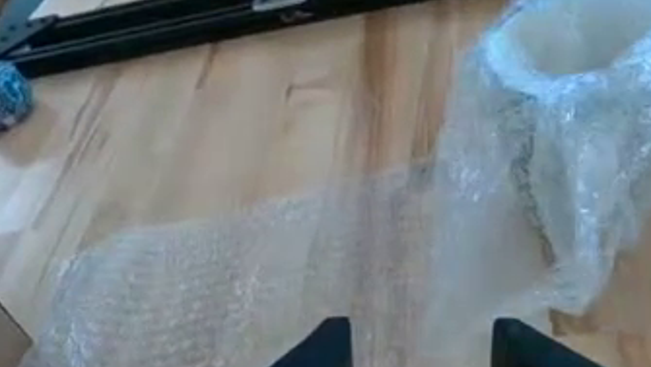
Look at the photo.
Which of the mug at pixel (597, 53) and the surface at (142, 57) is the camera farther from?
surface at (142, 57)

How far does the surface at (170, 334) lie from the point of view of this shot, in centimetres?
37.0

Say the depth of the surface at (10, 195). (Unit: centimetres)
52.7

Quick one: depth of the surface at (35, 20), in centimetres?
71.1

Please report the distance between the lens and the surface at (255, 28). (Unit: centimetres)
58.5

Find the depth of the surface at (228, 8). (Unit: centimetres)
62.9

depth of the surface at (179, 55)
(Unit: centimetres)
60.7

